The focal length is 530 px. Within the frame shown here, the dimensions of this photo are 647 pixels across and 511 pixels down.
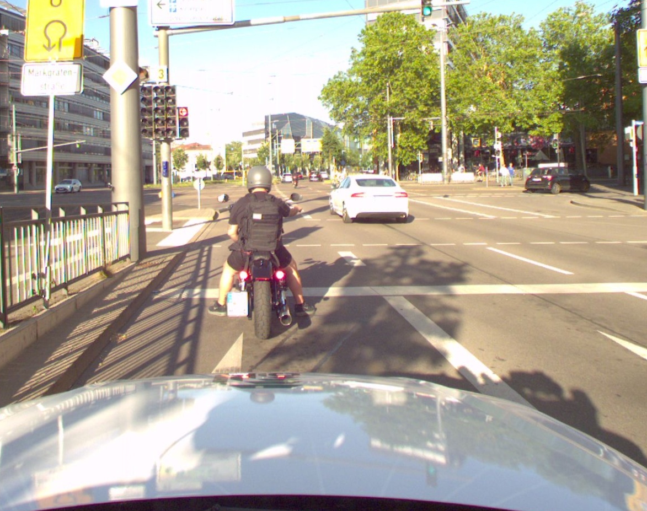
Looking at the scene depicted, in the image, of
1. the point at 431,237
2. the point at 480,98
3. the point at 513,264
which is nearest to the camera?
the point at 513,264

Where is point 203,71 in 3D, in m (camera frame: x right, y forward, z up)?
(-4.80, 20.01, 7.18)

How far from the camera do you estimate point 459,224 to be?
1580 centimetres

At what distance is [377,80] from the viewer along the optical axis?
67.8 m

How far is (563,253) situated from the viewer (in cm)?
1043

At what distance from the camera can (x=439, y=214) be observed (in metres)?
19.1

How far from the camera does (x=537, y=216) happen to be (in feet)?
59.9

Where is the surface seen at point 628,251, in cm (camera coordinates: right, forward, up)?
(549, 1084, 17)

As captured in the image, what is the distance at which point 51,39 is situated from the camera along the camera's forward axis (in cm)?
484

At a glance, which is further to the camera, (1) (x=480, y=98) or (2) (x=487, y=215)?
(1) (x=480, y=98)

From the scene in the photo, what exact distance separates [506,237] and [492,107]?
51782mm

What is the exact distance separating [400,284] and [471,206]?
51.3 feet

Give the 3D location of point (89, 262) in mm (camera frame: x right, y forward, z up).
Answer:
(-2840, 6207, -94)

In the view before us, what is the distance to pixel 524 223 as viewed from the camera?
634 inches

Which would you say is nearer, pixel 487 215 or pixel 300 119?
pixel 487 215

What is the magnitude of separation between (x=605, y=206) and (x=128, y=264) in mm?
18792

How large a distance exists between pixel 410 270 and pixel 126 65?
18.3 feet

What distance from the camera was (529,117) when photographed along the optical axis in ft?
200

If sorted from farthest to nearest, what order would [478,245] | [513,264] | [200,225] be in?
[200,225], [478,245], [513,264]

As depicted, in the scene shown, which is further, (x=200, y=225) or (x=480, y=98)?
(x=480, y=98)

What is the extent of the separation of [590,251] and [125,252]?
327 inches

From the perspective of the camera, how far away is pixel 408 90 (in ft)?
194

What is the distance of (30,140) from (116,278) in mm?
75969
